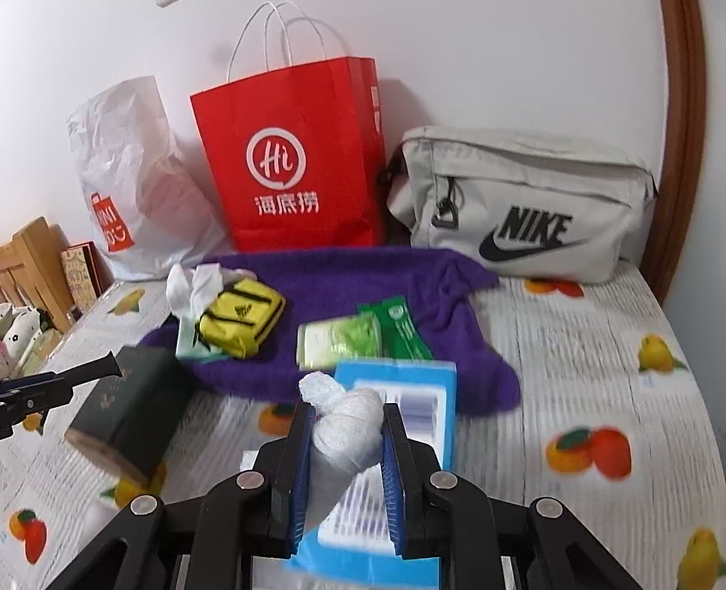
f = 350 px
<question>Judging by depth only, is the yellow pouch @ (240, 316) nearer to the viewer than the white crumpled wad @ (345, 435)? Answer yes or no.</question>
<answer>no</answer>
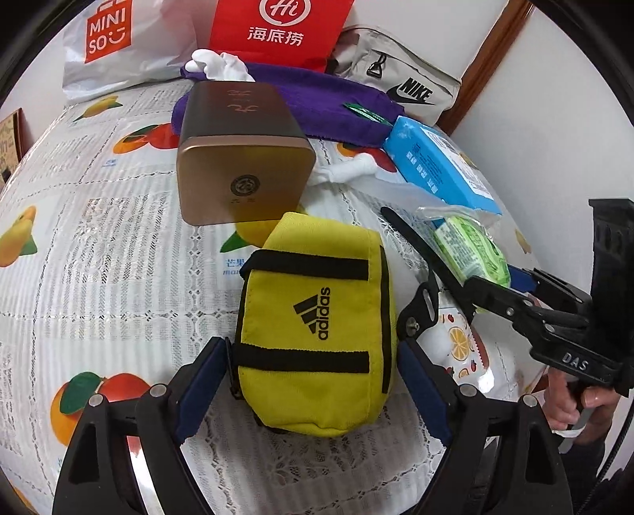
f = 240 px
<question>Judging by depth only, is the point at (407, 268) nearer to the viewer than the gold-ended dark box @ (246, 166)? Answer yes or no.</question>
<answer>no</answer>
